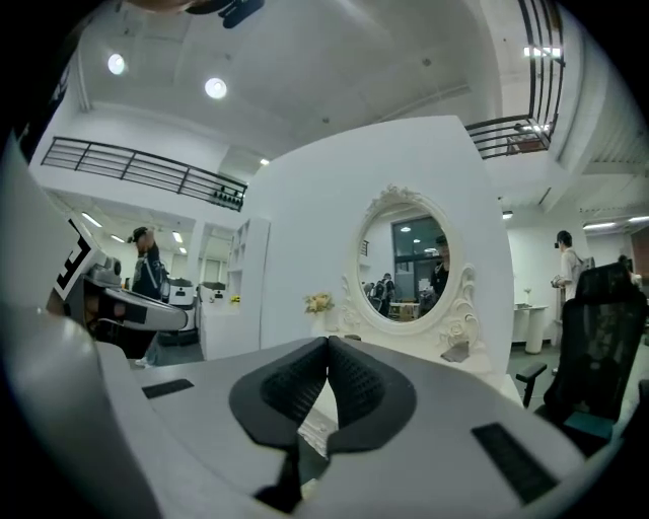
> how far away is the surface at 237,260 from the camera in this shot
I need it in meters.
1.931 m
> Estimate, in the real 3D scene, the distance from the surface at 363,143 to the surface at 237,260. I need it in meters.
1.980 m
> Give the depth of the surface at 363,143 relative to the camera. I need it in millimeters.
999 mm
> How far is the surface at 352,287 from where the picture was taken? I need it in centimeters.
83.0 cm
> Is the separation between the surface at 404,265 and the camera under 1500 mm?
yes
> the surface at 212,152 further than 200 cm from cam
yes
